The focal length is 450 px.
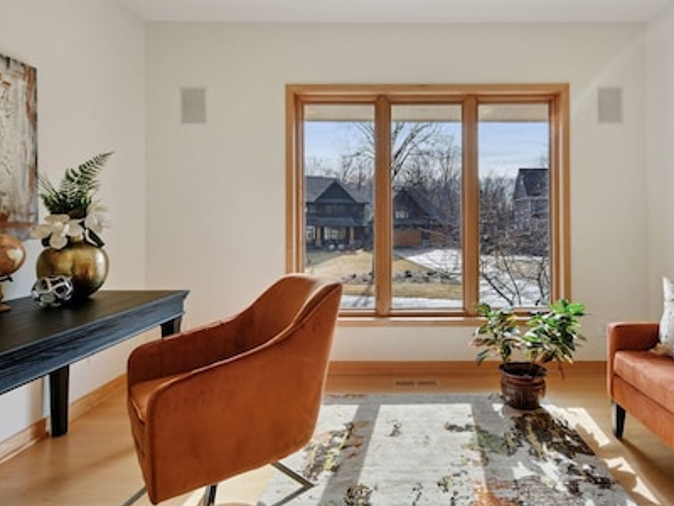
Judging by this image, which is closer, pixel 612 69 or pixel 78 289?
pixel 78 289

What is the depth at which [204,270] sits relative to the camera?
11.5 ft

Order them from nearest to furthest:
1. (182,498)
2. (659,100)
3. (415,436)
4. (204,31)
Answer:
(182,498) < (415,436) < (659,100) < (204,31)

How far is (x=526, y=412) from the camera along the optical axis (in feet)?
8.48

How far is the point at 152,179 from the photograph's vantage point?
3522 mm

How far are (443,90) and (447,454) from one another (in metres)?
2.43

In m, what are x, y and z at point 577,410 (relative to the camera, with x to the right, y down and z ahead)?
(1.45, 0.94, 2.59)

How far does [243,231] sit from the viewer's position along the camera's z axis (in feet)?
11.4

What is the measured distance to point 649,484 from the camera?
6.05 feet

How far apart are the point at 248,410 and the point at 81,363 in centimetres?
172

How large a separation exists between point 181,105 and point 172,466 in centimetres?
267

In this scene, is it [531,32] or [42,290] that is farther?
[531,32]

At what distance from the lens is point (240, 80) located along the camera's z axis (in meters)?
3.39

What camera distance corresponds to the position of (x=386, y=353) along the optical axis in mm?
3376

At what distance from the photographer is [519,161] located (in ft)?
10.9

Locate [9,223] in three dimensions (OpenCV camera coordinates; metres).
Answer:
(-1.52, -0.15, 2.35)

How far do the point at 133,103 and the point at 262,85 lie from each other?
0.90 meters

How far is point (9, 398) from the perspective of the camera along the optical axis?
245 cm

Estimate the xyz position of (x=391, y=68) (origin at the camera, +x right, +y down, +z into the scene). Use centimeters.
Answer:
(42, -139, 325)

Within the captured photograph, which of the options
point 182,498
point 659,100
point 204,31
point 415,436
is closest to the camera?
point 182,498

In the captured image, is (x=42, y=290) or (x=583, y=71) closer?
(x=42, y=290)

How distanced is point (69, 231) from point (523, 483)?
7.77 feet

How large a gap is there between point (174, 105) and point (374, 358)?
240 cm
